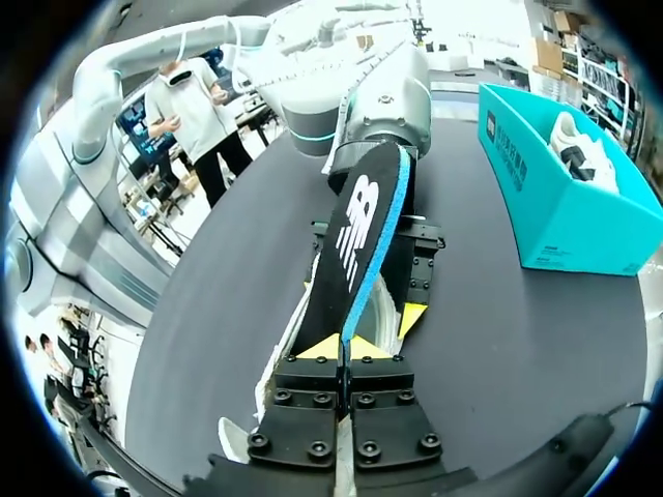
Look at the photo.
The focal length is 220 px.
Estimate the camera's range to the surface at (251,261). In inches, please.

13.2 inches from the camera.

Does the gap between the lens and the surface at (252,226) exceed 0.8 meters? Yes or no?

no

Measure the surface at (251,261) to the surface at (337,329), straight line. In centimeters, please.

It comes to 27.7 centimeters.

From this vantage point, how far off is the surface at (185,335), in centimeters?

28.1 centimeters.

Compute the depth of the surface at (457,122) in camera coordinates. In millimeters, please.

Roughly 450 millimeters.

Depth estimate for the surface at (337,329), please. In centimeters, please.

Around 10.6 centimeters.

